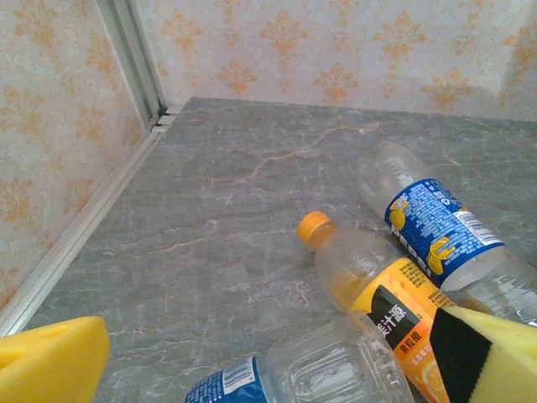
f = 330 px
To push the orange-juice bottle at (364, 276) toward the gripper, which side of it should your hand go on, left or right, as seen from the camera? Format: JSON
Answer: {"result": "right"}
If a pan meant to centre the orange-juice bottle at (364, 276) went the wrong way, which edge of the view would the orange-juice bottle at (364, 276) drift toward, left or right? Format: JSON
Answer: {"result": "right"}
